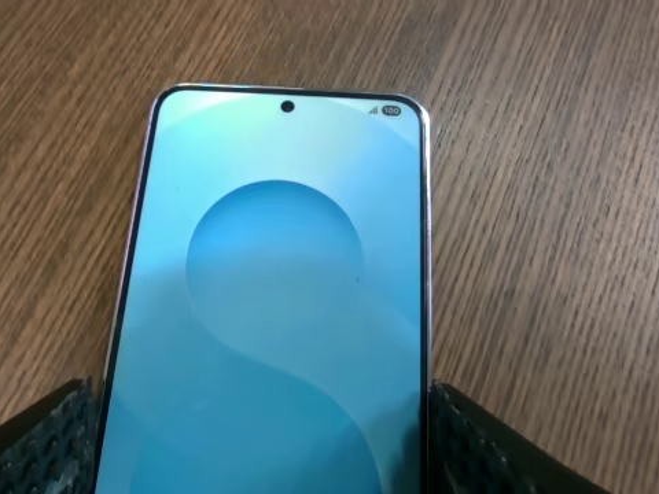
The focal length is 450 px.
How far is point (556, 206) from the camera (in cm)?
11.2
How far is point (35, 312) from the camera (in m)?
0.107
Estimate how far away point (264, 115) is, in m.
0.109
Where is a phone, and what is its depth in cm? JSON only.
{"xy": [267, 378], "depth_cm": 9.2}
